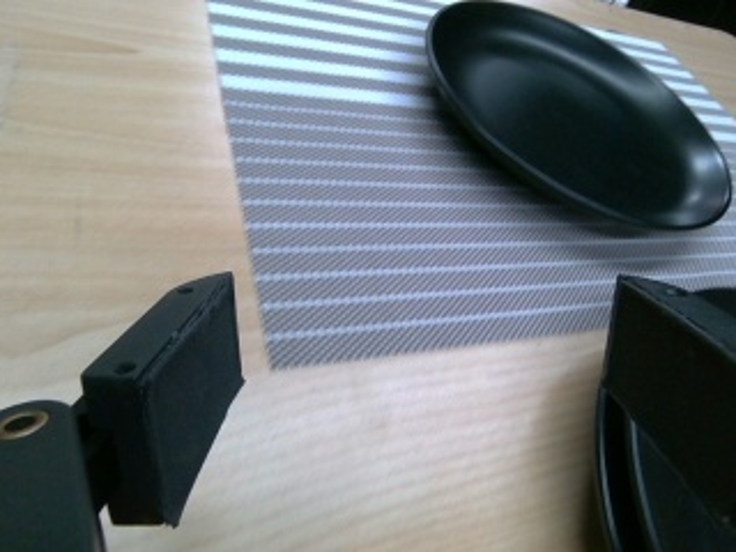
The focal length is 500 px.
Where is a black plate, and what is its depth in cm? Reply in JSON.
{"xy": [583, 104], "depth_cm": 35.1}
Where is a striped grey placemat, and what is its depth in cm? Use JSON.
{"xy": [376, 231], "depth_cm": 22.6}
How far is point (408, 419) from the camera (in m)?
0.179
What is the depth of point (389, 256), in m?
0.221
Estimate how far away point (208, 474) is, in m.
0.148
